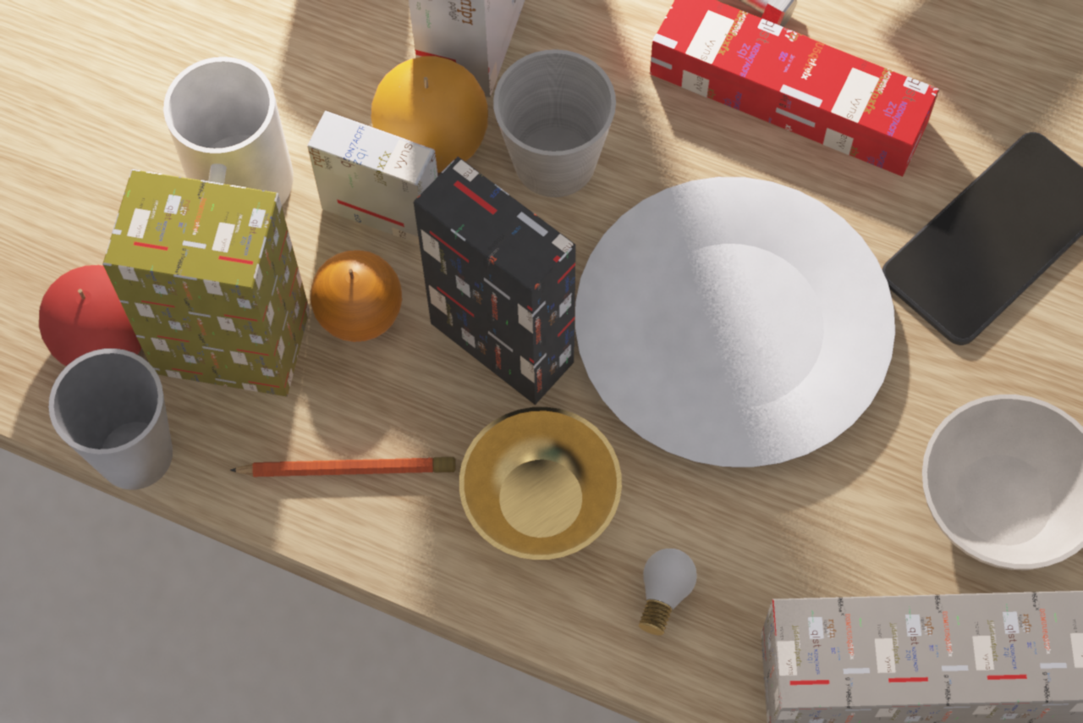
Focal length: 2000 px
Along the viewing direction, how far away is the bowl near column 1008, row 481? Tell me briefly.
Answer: About 127 cm from the camera.
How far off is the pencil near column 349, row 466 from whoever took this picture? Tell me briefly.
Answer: Depth: 127 cm.
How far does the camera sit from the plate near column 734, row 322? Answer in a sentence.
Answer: The depth is 132 cm.
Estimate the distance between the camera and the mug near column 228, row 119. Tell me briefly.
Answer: 136 cm, roughly.
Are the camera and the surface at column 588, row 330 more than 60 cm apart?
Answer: yes
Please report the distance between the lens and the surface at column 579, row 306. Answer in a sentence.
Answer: I'd estimate 131 cm.
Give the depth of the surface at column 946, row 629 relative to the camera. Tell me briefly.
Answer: Roughly 116 cm.
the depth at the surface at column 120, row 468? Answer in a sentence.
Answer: The camera is 122 cm from the surface at column 120, row 468.
